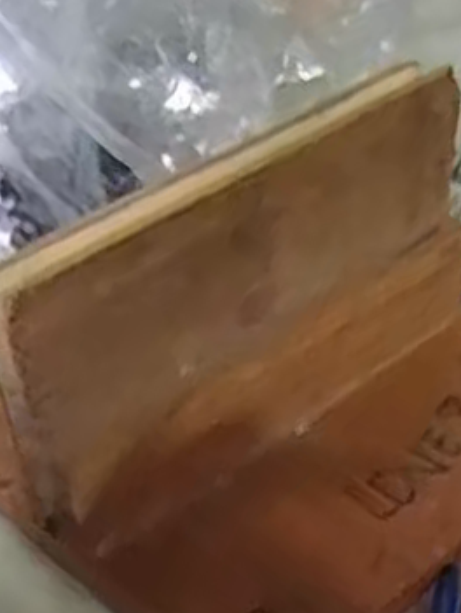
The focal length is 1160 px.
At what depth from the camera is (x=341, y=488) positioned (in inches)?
17.31

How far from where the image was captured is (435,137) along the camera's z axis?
46.5 centimetres

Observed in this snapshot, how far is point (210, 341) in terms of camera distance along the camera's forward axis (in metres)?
0.428

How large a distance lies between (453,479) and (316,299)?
8.9 centimetres

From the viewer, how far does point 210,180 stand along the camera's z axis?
0.404 metres

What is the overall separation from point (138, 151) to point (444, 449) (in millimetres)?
176

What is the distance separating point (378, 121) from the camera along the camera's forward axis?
0.440 meters

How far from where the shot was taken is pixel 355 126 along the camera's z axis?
0.434 metres

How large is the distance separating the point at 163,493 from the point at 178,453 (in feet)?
0.052

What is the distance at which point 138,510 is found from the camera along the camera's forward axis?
1.362 ft

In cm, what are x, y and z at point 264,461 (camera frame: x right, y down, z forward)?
(1.3, 6.1, 45.3)

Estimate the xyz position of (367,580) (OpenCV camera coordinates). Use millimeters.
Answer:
(49, 98, 406)

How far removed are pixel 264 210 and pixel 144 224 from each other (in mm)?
57

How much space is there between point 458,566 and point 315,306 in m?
0.117

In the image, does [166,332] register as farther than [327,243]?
No

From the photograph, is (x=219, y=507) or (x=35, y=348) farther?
(x=219, y=507)

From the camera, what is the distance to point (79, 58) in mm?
501

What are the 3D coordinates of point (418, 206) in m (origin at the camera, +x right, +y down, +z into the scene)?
(0.076, -0.040, 0.475)

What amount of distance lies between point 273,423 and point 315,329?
0.043 metres

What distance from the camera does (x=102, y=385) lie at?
1.303 feet

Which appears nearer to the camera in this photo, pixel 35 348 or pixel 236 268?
pixel 35 348
